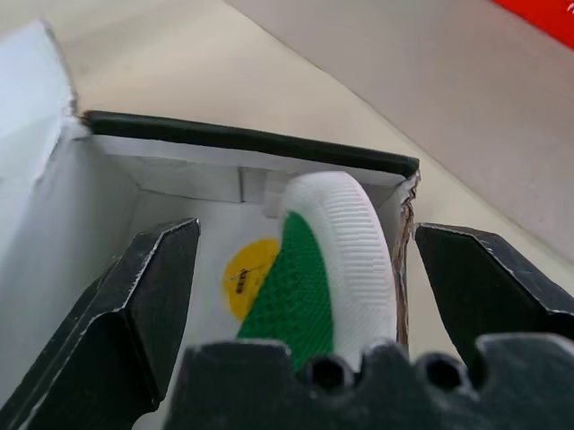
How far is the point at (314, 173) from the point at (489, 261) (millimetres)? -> 68 mm
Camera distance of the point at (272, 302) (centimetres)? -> 11.6 cm
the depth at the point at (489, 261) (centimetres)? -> 6.9 cm
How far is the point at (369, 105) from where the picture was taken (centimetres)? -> 21.0 cm
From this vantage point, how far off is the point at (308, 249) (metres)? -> 0.112 m
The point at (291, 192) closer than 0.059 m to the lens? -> no
